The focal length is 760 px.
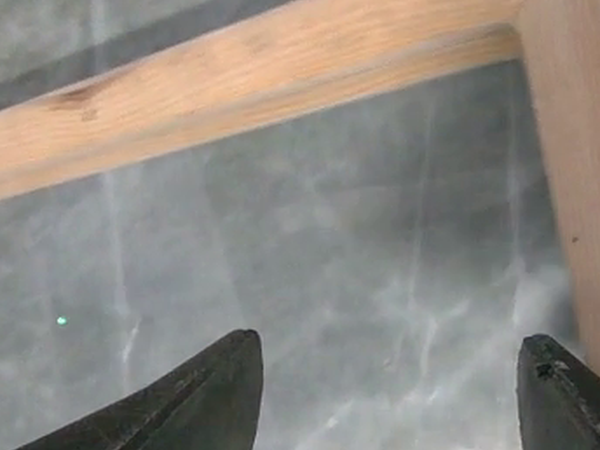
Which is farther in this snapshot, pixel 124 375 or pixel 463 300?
pixel 124 375

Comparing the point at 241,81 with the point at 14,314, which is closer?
the point at 241,81

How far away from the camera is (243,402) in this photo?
0.14 m

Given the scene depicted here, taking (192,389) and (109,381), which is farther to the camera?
(109,381)

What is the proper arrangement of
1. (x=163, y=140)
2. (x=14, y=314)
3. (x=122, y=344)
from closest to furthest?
(x=163, y=140) → (x=122, y=344) → (x=14, y=314)

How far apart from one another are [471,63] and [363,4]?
0.03 m

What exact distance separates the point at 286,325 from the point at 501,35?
9.0cm

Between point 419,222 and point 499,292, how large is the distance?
0.077 ft

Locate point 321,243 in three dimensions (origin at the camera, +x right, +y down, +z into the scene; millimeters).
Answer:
(6, 4, 182)

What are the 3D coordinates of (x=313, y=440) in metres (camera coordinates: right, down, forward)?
(0.004, 0.056, 0.196)

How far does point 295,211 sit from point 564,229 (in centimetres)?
6.8

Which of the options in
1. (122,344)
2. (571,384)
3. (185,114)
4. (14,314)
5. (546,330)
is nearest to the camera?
(571,384)

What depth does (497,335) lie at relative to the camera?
159 millimetres

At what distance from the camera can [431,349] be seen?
170 mm

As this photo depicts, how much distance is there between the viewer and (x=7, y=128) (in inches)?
8.15

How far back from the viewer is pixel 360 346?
0.18 meters

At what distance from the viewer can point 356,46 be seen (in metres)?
0.15

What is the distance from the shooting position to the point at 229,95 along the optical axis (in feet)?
0.56

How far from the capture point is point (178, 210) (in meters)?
0.21

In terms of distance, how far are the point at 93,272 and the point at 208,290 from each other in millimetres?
44

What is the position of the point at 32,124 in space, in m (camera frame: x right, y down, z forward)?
(-0.065, -0.025, 0.202)

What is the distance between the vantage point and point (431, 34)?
145 mm

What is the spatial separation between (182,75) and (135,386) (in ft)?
0.33
